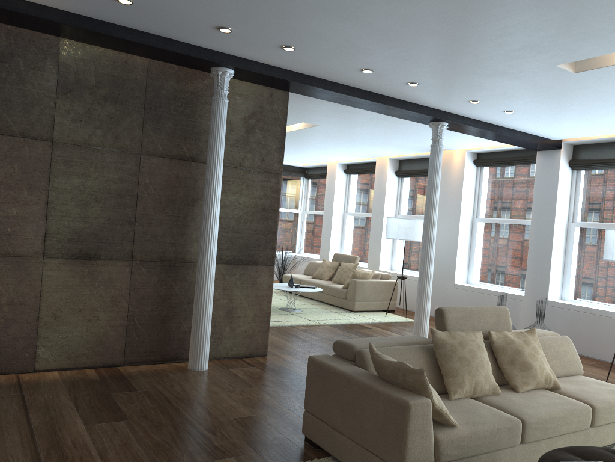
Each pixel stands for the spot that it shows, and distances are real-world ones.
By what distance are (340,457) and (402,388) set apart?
0.63 meters

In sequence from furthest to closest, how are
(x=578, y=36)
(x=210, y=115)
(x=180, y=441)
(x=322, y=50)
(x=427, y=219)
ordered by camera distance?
(x=427, y=219)
(x=210, y=115)
(x=322, y=50)
(x=578, y=36)
(x=180, y=441)

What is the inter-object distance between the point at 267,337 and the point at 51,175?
107 inches

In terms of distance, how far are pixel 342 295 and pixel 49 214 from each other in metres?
5.90

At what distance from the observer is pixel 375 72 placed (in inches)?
203

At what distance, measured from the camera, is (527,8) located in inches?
136

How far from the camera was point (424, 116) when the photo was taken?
640 cm

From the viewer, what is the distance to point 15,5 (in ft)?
13.2

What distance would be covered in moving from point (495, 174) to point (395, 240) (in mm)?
2697

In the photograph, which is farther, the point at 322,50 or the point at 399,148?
the point at 399,148

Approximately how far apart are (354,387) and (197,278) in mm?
2381

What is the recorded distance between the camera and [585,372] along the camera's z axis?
20.9 feet

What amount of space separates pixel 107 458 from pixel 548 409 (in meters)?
2.84

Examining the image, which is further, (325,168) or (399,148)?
(325,168)

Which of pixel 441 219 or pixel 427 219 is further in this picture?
pixel 441 219

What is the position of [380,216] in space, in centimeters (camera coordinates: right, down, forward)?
(153, -31, 1114)

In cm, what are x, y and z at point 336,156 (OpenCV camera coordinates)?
(62, -160, 1149)

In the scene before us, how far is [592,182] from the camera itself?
7.76m

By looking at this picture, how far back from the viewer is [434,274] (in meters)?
9.75

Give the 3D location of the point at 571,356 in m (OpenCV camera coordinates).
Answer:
(2.27, 1.08, 4.58)

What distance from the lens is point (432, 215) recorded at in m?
6.67

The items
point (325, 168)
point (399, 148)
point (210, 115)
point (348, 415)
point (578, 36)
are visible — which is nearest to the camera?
point (348, 415)

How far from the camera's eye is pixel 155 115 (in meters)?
5.06
